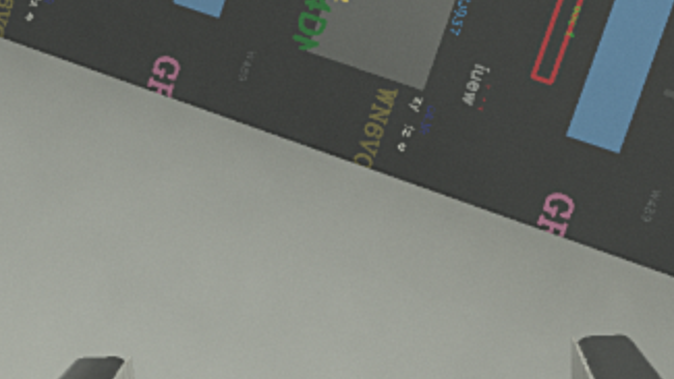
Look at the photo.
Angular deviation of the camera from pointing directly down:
13°
